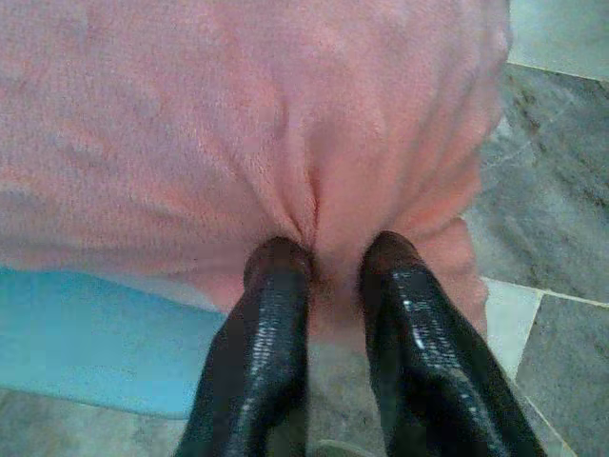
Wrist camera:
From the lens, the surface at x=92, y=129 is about 80 mm away.
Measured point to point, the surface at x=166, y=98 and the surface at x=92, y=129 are 17 mm apart.
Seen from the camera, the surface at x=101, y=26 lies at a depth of 74 mm.
